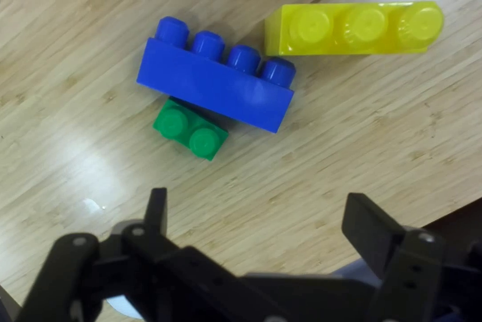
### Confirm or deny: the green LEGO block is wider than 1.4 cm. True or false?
True.

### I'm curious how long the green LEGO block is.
5.8 cm.

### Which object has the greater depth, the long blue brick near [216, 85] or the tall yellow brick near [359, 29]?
The long blue brick.

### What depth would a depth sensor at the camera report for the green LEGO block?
28.4 cm.

